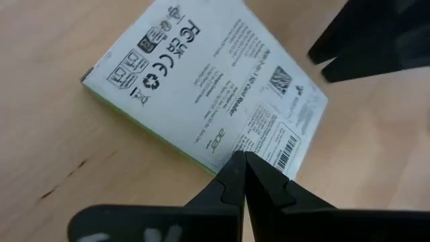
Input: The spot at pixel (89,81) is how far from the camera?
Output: 7.9 centimetres.
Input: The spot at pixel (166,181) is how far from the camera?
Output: 10.6 centimetres.
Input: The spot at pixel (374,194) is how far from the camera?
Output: 19.8 centimetres.
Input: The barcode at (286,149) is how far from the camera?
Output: 12.3 centimetres.
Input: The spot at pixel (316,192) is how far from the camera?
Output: 15.9 centimetres.
